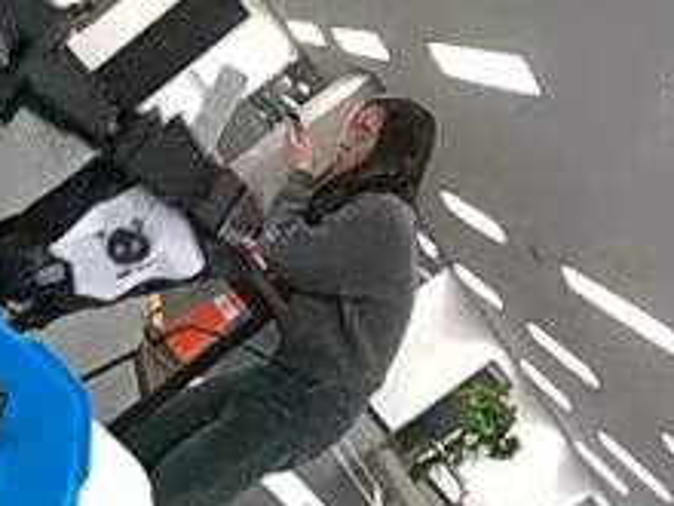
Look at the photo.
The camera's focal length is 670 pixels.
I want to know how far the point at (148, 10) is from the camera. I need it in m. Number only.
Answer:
6.37
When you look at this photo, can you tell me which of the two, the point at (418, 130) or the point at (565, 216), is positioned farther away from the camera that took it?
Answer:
point at (565, 216)
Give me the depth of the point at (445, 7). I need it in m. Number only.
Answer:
4.15
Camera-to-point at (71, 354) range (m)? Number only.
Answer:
2.66
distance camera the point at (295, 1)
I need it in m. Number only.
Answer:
6.39
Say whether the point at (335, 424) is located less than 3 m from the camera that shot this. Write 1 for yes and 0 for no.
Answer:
1
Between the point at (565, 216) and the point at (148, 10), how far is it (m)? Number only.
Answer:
4.33
